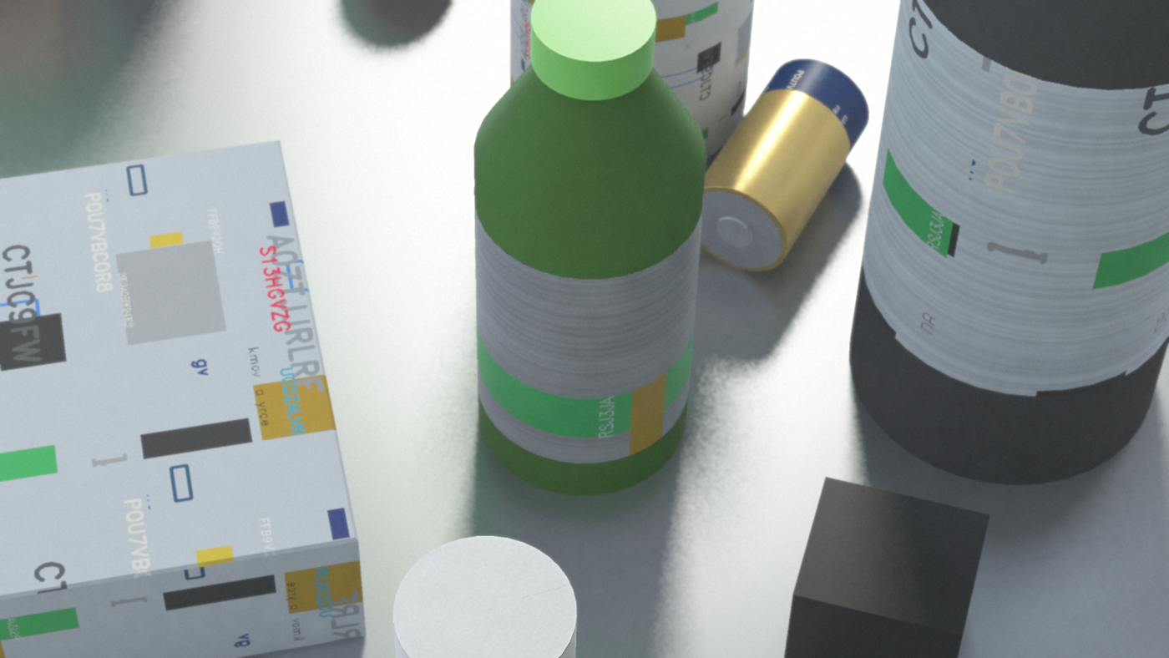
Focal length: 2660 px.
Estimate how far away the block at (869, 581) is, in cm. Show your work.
Real size ≈ 4.3 cm
Opposite edges: (800, 566), (969, 604)
Size in the image = sqrt((969 - 800)^2 + (604 - 566)^2) = 173 px
Depth = focal length * real size / size in the image = 2660 * 4.3 / 173 = 66.1 cm
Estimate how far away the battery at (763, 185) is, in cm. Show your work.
Real size ≈ 6.8 cm
Opposite edges: (718, 258), (837, 68)
Size in the image = sqrt((837 - 718)^2 + (258 - 68)^2) = 224 px
Depth = focal length * real size / size in the image = 2660 * 6.8 / 224 = 80.8 cm
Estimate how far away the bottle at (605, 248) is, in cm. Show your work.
Real size ≈ 5.8 cm
Opposite edges: (474, 248), (699, 248)
Size in the image = 699 - 474 = 225 px
Depth = focal length * real size / size in the image = 2660 * 5.8 / 225 = 68.6 cm
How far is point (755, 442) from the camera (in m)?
0.749
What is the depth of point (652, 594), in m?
0.715
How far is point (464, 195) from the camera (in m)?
0.807
